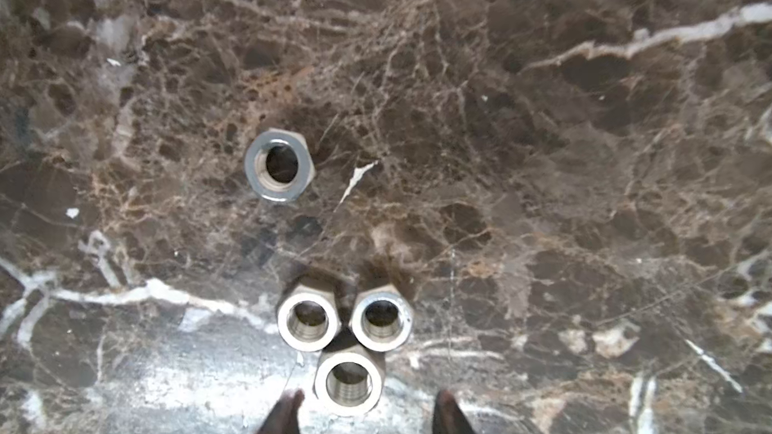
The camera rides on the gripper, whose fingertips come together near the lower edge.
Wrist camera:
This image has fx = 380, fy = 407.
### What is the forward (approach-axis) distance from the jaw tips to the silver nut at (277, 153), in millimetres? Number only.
61

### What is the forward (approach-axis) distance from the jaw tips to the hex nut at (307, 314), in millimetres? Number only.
45

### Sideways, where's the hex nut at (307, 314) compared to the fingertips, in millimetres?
left: 22

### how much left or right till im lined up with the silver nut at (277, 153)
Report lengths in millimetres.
left: 31

